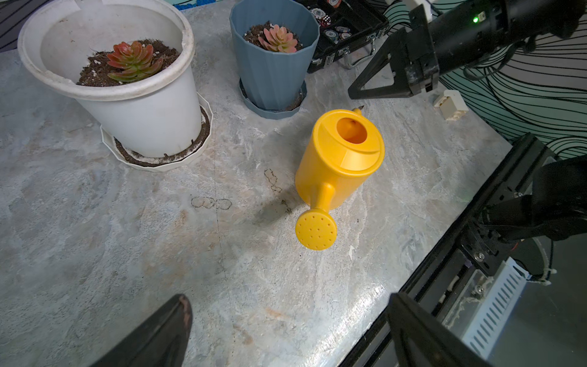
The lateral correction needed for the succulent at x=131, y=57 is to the left.
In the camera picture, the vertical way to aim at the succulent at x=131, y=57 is up.
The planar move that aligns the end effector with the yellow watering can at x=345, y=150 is 6.2 cm right and 1.8 cm up.
